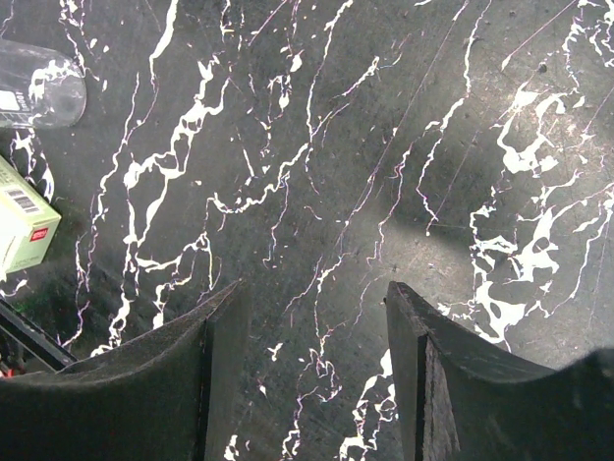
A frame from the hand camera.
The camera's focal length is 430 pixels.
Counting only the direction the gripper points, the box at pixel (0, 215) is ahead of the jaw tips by 13.6 cm.
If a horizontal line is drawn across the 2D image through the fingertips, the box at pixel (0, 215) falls above it.
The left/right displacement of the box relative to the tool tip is 24.2 cm to the left.
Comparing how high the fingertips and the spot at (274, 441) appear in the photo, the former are higher.
